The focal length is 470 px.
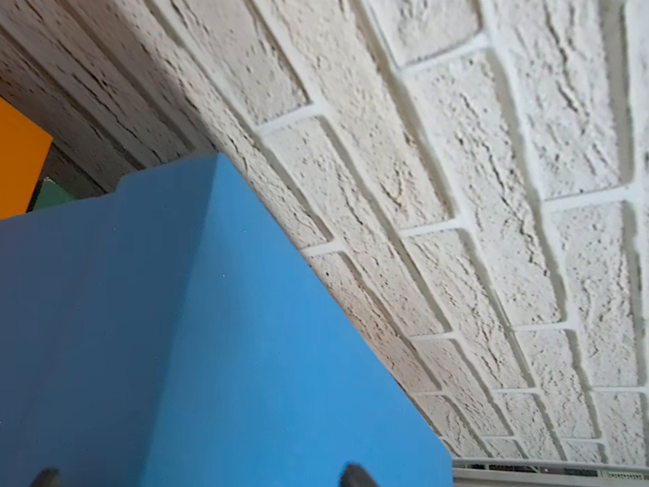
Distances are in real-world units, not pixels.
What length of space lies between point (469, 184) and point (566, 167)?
0.168ft

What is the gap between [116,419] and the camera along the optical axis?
97 millimetres

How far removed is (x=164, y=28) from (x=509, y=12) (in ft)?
0.559

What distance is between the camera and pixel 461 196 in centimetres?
34.4

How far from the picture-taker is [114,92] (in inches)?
10.80

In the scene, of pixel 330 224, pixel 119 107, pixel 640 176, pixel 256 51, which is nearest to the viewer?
pixel 256 51

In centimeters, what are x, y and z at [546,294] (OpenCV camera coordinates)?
(16.9, 3.7, 43.5)

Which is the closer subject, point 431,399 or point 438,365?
point 438,365

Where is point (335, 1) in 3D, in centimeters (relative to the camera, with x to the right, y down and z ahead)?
(0.4, -11.1, 23.1)

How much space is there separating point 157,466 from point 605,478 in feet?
2.713

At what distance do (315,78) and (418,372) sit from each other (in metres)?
0.403

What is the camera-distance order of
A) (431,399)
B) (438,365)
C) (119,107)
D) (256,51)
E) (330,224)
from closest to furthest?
(256,51), (119,107), (330,224), (438,365), (431,399)

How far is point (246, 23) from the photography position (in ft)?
0.786

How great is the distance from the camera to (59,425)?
0.334 ft

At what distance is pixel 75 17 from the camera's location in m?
0.233

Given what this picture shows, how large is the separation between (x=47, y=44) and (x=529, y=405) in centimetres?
61.2

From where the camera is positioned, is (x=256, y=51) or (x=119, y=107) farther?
(x=119, y=107)

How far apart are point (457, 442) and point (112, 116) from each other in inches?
26.18

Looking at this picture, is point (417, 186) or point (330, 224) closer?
point (417, 186)

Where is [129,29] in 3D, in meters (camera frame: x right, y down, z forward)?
(-0.110, -0.114, 0.240)

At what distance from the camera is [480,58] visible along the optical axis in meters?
0.258

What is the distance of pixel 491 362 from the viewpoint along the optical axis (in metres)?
0.546

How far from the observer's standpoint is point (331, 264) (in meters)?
0.420
